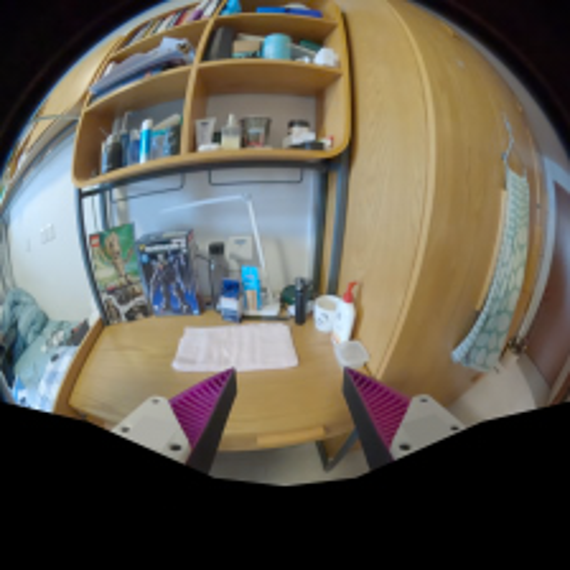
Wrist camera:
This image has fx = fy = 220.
* **depth reading for the surface at (x=400, y=398):** 3.9 inches.
* **farther from camera (the surface at (x=352, y=212) vs the surface at (x=395, y=227)):** The surface at (x=352, y=212).
* **distance from the surface at (x=405, y=301) to the surface at (x=352, y=212):** 12.5 inches.
* **closer: the surface at (x=197, y=296) or the surface at (x=405, y=301):** The surface at (x=405, y=301).
* **sensor-to-surface at (x=222, y=120) distance:** 23.7 inches.
